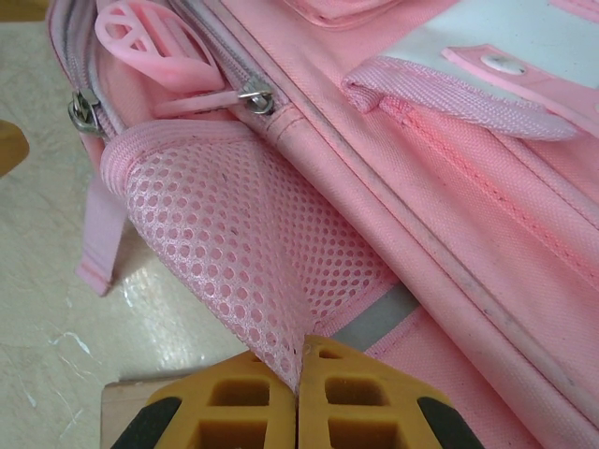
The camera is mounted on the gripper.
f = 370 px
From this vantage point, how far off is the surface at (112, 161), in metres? 0.080 m.
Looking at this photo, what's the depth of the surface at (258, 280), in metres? 0.076 m.
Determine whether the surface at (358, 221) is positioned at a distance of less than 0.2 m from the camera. Yes.
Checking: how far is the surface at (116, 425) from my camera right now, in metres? 0.200 m.
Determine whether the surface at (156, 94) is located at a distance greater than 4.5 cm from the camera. Yes.
